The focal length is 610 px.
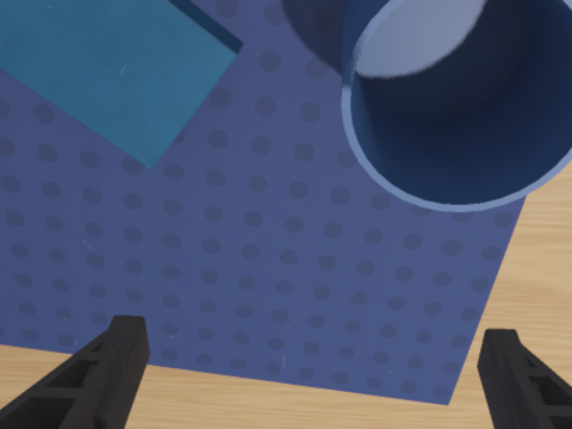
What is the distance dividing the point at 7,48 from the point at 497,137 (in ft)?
0.727

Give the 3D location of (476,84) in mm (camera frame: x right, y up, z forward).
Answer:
(91, 62, 287)

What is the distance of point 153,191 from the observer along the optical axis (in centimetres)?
33.7

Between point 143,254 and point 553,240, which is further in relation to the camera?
point 143,254

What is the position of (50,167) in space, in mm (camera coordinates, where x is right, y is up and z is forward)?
(-127, 25, 335)

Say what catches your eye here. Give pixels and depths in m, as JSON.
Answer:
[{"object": "box", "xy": [110, 62], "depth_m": 0.280}, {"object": "mug", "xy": [468, 95], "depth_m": 0.290}]

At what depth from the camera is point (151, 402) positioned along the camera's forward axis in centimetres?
42.6

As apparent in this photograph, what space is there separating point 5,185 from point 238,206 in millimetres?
130

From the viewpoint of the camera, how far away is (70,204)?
1.137 ft

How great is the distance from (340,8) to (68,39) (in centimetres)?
12.3

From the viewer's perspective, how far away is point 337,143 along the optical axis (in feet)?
1.027

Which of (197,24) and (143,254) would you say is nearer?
(197,24)

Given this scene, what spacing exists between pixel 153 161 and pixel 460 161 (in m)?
0.148

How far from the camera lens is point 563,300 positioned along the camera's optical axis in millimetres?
353

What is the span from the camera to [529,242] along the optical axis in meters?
0.334

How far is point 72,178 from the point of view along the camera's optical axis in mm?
338

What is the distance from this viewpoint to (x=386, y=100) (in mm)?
295
